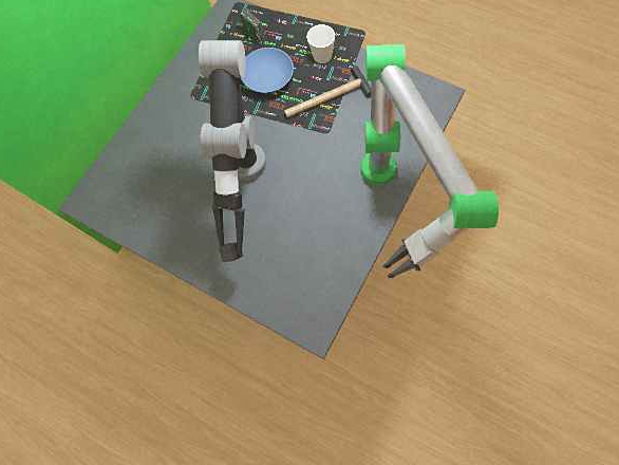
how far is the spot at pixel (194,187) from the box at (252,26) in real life 0.56 m
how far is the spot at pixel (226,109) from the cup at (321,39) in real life 0.57 m
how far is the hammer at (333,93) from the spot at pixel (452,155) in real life 0.59 m
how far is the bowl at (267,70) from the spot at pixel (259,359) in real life 1.07 m
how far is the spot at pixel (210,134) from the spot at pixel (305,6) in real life 1.58 m
